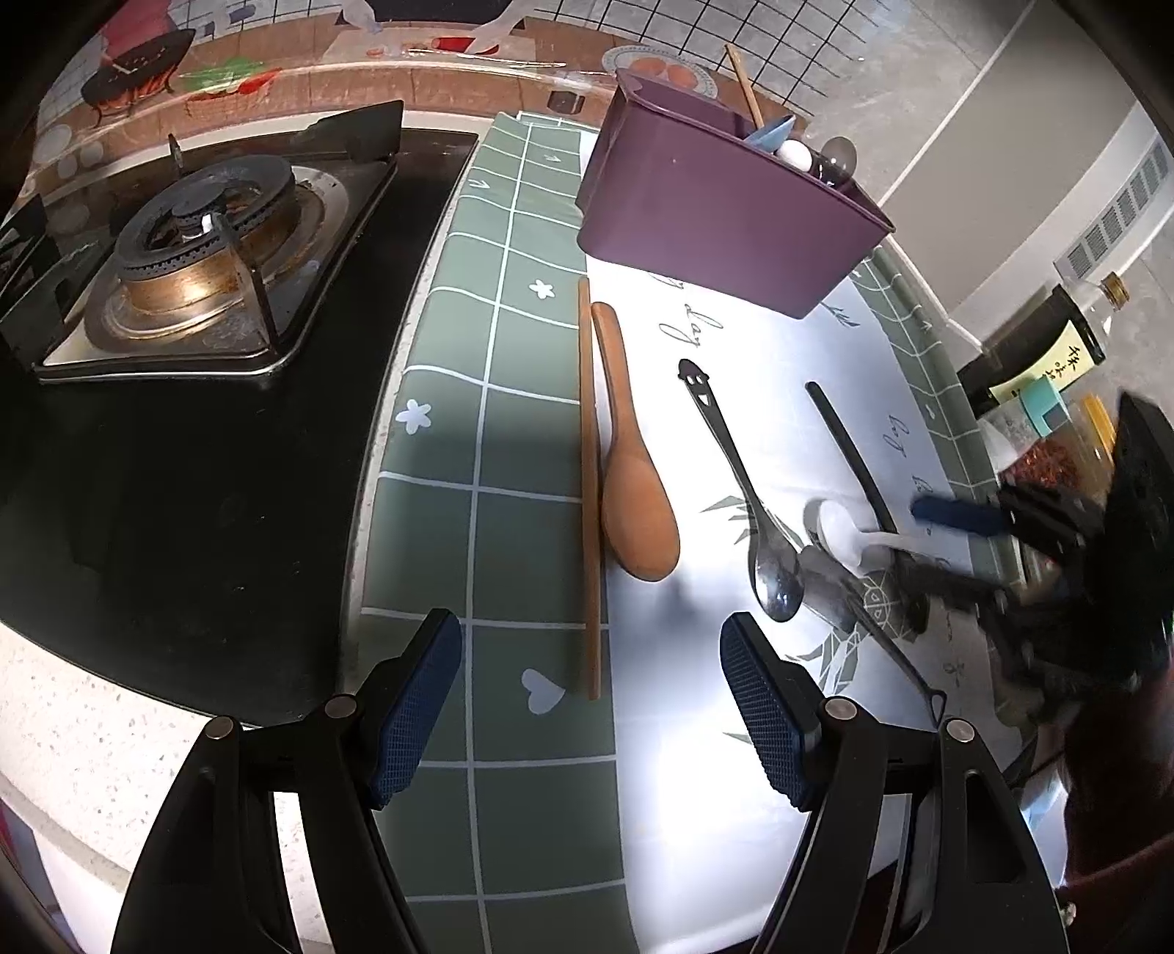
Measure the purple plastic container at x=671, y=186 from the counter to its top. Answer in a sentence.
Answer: Its top is 0.101 m up.
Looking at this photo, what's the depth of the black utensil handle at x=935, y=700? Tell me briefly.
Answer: Looks like 0.186 m.
